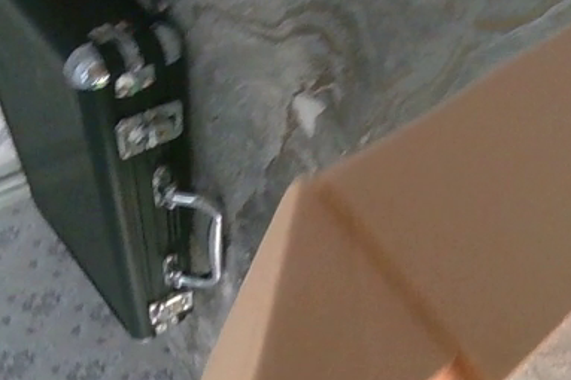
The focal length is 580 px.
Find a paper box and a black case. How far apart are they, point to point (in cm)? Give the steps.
Paper box: at (416, 267), depth: about 8.7 cm
Black case: at (85, 63), depth: about 29.2 cm
Offset across the image: about 16.9 cm
Depth offset = 29.2 - 8.7 = 20.5 cm
Distance = sqrt(offset across the image^2 + depth offset^2) = sqrt(16.9^2 + 20.5^2) = 26.6 cm
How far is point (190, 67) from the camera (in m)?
0.337
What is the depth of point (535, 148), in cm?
10.1
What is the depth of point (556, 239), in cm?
9.6
